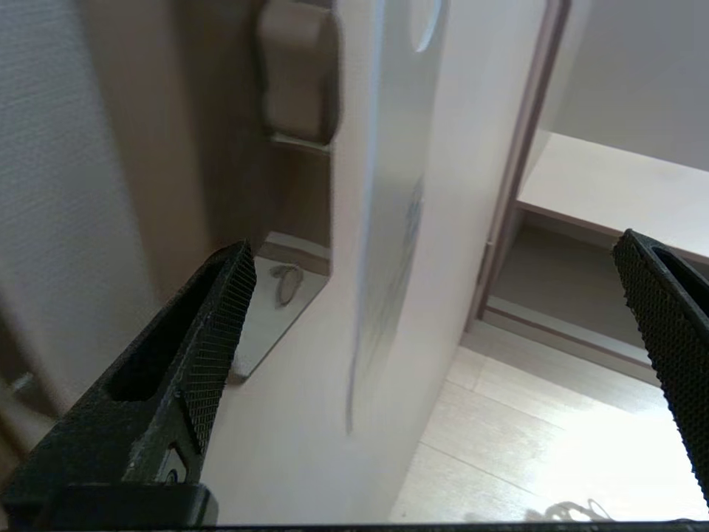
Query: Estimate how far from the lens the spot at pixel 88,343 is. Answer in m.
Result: About 0.13 meters.
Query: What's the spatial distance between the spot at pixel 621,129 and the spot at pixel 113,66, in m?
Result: Around 1.56 meters.
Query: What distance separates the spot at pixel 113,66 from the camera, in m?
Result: Approximately 0.11 meters.
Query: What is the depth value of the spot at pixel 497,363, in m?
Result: The camera is 1.24 meters from the spot at pixel 497,363.
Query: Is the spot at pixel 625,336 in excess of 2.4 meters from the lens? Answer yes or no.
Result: no
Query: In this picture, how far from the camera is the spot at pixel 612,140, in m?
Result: The depth is 1.39 meters.
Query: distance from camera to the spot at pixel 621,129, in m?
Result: That's 1.36 meters.
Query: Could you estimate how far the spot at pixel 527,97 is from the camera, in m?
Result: Its depth is about 0.92 meters.
